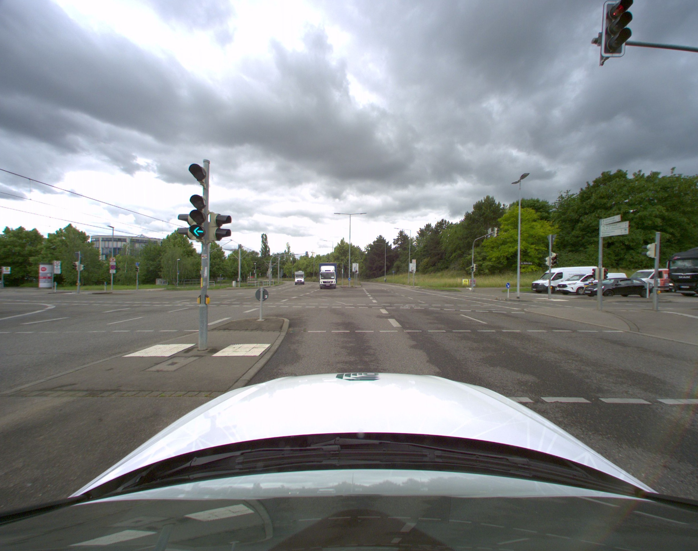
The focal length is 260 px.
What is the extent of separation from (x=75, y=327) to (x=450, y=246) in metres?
57.6

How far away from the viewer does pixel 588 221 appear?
137 ft

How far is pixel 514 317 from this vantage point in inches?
372

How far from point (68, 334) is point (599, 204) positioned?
60.2m

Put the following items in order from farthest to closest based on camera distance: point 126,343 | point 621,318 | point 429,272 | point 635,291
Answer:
1. point 429,272
2. point 635,291
3. point 621,318
4. point 126,343

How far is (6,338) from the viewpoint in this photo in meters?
6.84

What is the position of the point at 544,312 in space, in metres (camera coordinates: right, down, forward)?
(7.72, 1.55, 10.61)

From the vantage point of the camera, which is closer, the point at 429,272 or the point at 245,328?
the point at 245,328

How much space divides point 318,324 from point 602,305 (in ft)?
48.8

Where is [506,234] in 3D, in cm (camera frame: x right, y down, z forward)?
(2536, -652, 4342)

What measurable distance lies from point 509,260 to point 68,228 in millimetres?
84652

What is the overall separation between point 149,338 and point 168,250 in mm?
50714

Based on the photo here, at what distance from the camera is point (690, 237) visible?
1487 inches

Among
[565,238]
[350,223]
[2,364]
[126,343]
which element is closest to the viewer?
[2,364]

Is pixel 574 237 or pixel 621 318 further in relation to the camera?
pixel 574 237

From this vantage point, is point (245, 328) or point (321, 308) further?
point (321, 308)

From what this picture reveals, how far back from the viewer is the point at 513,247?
4273 centimetres

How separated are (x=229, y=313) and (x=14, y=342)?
18.2 ft

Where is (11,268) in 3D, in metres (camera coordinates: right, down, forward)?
(-53.63, -0.80, 40.90)

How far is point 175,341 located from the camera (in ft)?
19.9

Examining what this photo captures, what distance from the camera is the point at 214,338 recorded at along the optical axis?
20.8ft

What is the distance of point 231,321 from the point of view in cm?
830

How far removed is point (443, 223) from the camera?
6679 centimetres
